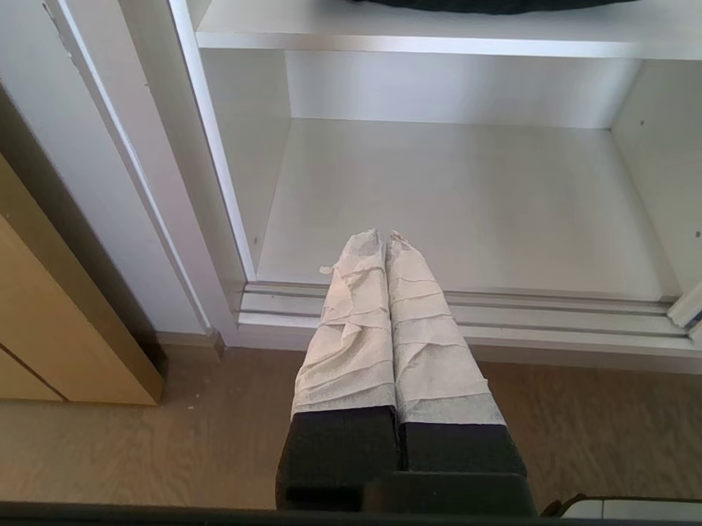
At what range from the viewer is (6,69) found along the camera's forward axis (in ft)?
1.37

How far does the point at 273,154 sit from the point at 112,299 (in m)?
0.46

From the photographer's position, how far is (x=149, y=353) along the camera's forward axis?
868 mm

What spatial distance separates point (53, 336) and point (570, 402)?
0.84 metres

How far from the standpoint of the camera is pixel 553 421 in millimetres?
831

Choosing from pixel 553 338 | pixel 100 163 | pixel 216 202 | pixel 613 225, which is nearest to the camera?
pixel 100 163

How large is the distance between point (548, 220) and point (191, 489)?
85.8cm

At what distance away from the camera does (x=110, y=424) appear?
0.83m

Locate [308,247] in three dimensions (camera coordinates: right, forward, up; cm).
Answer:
(-8.8, 97.0, 3.2)

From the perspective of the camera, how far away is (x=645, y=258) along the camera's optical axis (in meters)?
0.96

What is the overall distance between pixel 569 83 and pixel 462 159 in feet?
0.98

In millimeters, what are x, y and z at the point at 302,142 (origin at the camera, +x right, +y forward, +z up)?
(-121, 1178, 297)

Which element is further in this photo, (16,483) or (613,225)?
(613,225)

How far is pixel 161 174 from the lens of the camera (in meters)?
0.54

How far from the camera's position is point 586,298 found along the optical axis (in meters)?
0.90

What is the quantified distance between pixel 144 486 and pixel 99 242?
0.42 metres

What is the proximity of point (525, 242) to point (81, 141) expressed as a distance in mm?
810

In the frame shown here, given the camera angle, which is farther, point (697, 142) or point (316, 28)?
point (697, 142)

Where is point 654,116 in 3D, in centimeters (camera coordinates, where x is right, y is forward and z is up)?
(63.0, 100.7, 30.5)

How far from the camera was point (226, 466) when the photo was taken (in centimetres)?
78.9

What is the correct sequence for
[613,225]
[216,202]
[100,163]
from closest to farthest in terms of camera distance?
[100,163]
[216,202]
[613,225]

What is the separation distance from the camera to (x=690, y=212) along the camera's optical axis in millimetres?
868

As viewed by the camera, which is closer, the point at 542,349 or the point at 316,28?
the point at 316,28
